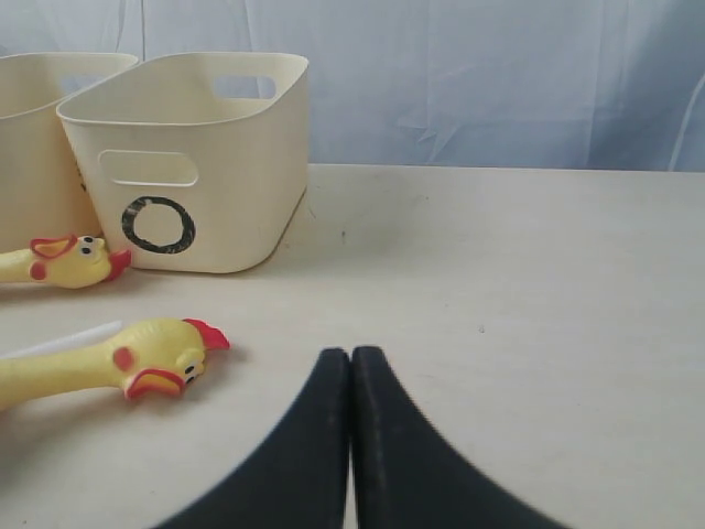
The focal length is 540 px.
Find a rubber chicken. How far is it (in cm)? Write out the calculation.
Position in the image: (72, 261)
Opposite edges: (65, 237), (65, 287)
Apparent size = 287 - 237 = 50 px
Physical size ≈ 4.2 cm
Distance from the camera = focal length · physical size / apparent size = 540 · 4.2 / 50 = 45.4 cm
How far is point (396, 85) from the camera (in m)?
0.762
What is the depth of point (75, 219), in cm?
50.1
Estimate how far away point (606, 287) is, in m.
0.460
